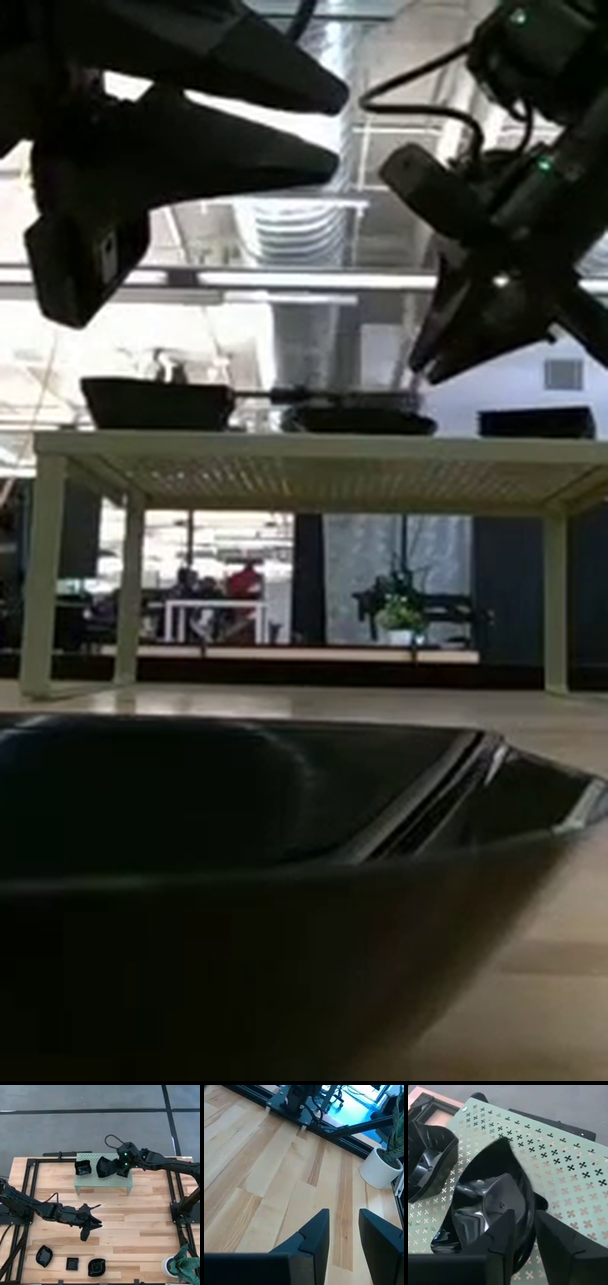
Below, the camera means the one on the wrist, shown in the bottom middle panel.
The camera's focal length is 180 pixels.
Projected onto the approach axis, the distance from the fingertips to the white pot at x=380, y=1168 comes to 13.8 in.
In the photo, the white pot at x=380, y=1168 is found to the right of the gripper.
